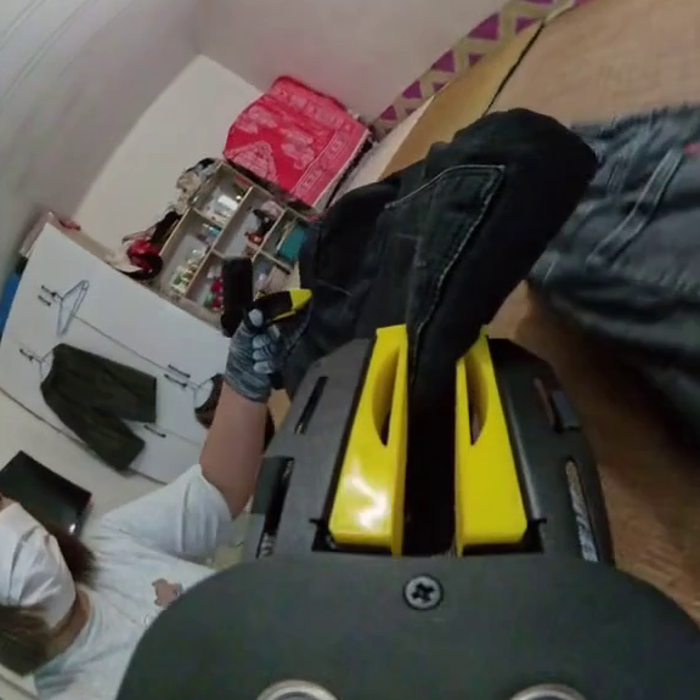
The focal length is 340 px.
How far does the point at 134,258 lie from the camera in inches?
109.60

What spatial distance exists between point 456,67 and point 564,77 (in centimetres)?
152.3

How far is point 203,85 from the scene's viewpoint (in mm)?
2910

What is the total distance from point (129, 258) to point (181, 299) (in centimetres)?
62.4

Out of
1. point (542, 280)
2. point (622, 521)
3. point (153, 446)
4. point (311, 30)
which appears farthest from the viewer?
point (153, 446)

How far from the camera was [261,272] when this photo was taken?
11.131 ft

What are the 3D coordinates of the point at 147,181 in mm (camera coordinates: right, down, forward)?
(-2090, -1569, 2949)

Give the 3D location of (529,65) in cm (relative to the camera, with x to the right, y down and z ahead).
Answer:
(60.4, -106.9, 88.8)

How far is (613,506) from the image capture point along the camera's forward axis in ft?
0.76

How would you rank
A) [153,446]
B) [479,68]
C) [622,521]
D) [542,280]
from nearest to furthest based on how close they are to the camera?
[622,521] → [542,280] → [479,68] → [153,446]

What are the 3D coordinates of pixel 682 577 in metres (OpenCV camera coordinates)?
(0.241, 0.190, 0.149)

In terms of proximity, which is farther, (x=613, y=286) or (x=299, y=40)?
(x=299, y=40)

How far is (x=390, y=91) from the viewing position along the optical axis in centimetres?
230.1

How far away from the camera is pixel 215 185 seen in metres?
3.09

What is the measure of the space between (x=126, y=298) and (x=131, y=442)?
117.7 centimetres

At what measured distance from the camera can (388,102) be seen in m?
2.43

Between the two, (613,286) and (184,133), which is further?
(184,133)

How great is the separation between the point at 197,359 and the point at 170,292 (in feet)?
2.66

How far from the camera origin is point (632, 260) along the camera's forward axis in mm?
228

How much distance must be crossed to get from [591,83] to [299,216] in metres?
3.01

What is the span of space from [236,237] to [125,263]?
108.4 cm

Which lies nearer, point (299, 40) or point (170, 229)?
point (299, 40)

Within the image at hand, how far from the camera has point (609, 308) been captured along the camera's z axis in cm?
24.2
